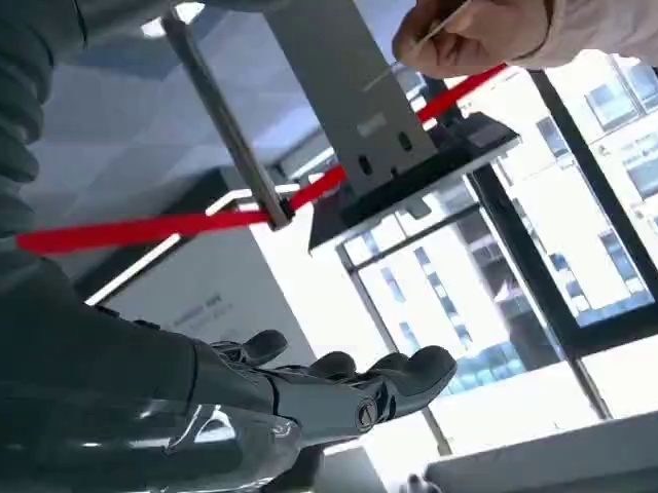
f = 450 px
[INFO] est. distance the point at column 142, row 135 to the point at column 631, row 212 (meters): 3.07
[INFO] measured depth of the point at column 525, row 186 (meters): 3.26
[INFO] which farther the point at column 107, row 112 vs the point at column 142, row 135: point at column 142, row 135
[INFO] the point at column 151, row 146 distance to camera (meters): 2.29
[INFO] the point at column 219, row 265 depth (from camera) (meters): 3.22
[INFO] distance camera to the point at column 79, row 169 (meters): 2.16
